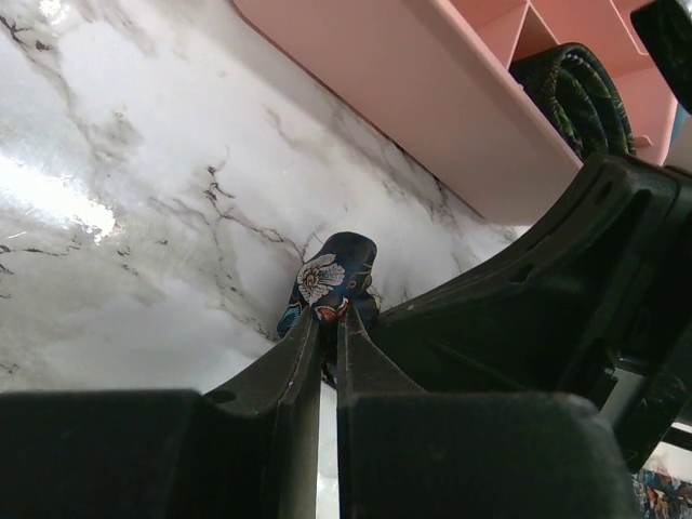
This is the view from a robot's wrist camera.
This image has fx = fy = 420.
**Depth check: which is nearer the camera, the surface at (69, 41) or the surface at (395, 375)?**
The surface at (395, 375) is closer to the camera.

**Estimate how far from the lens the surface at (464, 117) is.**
The surface at (464, 117) sits about 17.6 cm away.

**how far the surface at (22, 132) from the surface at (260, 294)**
Around 10.0 cm.

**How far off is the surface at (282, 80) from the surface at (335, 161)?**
4.3 cm

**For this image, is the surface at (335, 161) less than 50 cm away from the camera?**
Yes

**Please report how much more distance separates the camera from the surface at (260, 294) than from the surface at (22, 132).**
Depth difference is 4.7 cm.

